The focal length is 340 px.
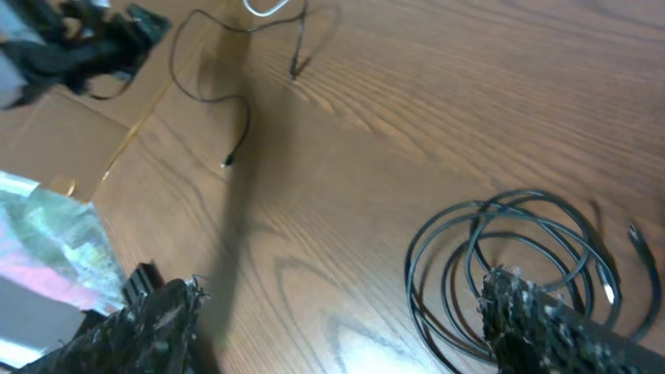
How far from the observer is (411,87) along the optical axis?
0.44 m

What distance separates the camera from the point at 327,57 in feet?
1.80

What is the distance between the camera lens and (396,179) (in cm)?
40.4

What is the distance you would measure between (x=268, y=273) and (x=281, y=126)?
23.4cm

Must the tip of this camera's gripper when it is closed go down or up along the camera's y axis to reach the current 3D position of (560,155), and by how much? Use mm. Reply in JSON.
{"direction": "up", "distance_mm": 64}

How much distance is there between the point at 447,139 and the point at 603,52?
0.555 ft

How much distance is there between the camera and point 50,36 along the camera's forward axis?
1.388 ft

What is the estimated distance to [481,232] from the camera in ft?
1.09

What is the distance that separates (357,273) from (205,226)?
29.2 cm

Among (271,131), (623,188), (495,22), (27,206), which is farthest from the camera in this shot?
(27,206)

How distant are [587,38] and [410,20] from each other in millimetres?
222

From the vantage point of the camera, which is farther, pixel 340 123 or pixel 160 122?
pixel 160 122

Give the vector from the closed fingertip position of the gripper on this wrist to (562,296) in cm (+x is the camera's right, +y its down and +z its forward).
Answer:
(19.7, 5.9, 18.7)

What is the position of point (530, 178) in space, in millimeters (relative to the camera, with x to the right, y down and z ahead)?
(197, -7, 328)

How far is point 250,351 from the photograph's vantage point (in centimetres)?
42.2

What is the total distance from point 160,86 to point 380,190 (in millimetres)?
664

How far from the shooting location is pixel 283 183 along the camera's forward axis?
0.50 metres

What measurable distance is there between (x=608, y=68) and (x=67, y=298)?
121.6cm

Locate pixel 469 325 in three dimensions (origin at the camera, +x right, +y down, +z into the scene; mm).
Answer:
(129, 130, 310)

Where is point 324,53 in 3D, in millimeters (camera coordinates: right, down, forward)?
(-8, -217, 555)

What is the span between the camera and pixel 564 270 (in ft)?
0.94

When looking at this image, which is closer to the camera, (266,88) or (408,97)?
(408,97)

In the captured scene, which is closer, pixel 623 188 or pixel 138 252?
pixel 623 188

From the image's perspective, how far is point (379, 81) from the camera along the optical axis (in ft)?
1.55

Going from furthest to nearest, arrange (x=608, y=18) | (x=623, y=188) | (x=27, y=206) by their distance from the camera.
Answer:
(x=27, y=206)
(x=608, y=18)
(x=623, y=188)

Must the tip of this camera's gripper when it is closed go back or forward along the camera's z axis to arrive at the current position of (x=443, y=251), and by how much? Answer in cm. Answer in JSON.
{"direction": "forward", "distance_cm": 25.1}

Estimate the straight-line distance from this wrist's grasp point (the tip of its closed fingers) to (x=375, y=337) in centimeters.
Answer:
28.7
